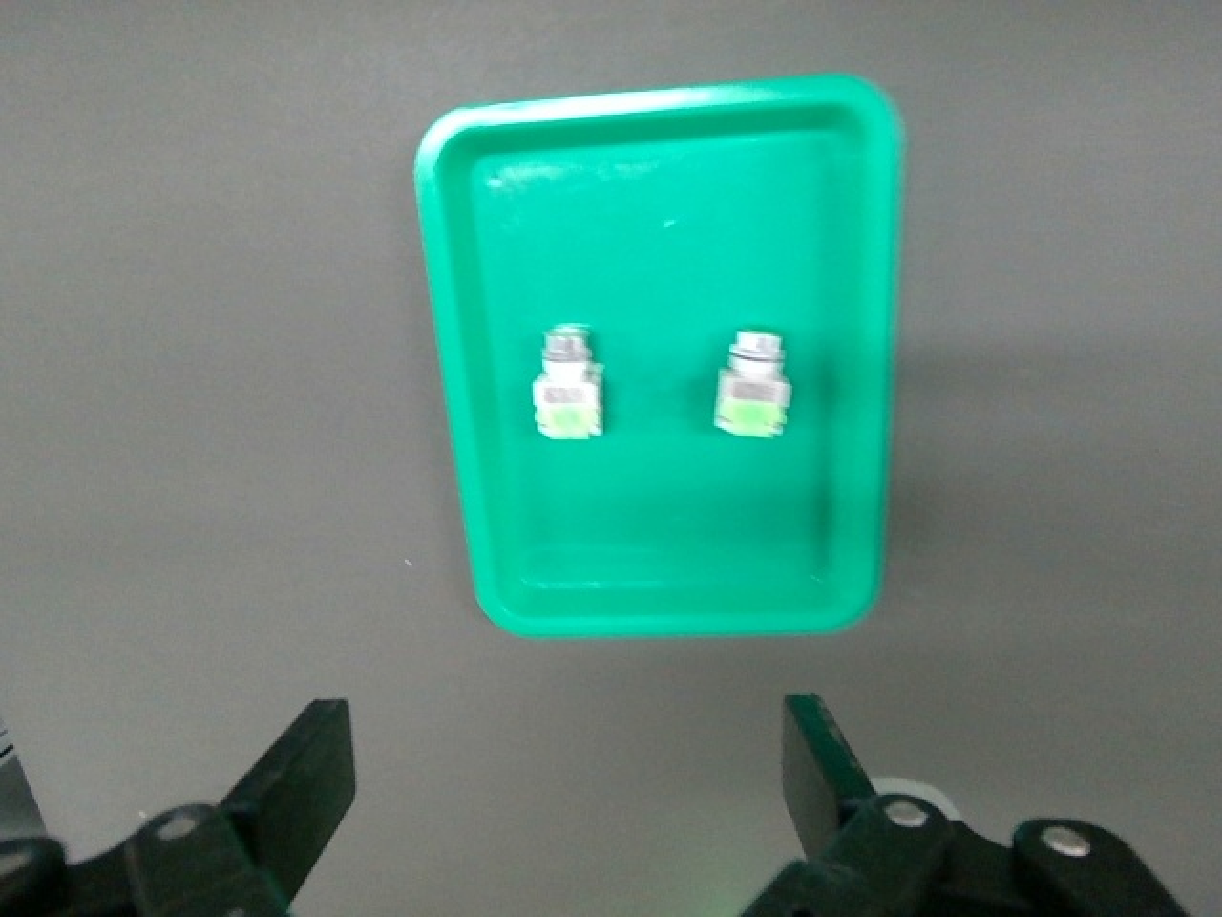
Operator: Any idea how wide the green tray is?
Robot: 263 millimeters
